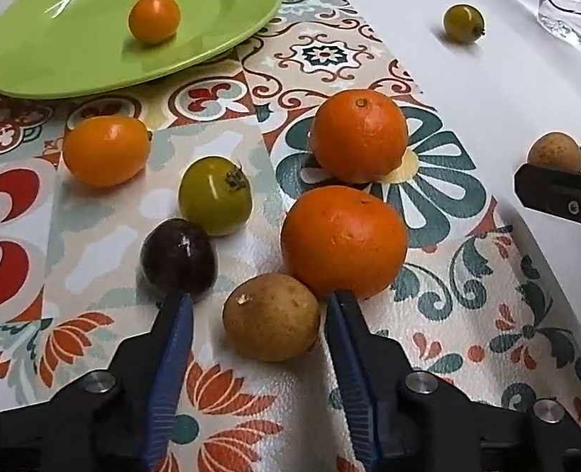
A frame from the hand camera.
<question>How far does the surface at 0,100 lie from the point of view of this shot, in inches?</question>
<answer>8.6 in.</answer>
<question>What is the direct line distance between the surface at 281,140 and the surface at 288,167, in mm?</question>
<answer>Just about 17 mm.</answer>
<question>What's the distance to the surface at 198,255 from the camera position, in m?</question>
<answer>The camera is 0.137 m from the surface at 198,255.</answer>
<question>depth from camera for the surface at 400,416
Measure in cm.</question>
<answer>Its depth is about 7.8 cm.</answer>
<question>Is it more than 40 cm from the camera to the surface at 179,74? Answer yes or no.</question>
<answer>no</answer>
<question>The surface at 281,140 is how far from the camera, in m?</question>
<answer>Maybe 0.195 m.</answer>
